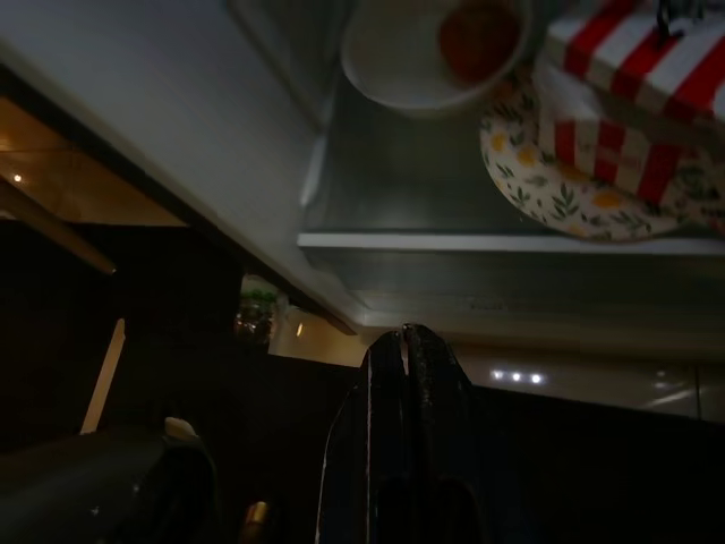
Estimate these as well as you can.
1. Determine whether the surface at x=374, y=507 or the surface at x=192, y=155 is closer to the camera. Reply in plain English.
Pretty sure it's the surface at x=374, y=507.
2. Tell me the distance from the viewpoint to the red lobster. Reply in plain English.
I'd need a view that shows the red lobster, and this one doesn't.
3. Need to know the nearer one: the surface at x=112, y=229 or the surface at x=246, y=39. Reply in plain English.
I'd say the surface at x=246, y=39.
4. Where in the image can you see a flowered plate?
x=544, y=193
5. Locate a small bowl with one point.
x=432, y=51
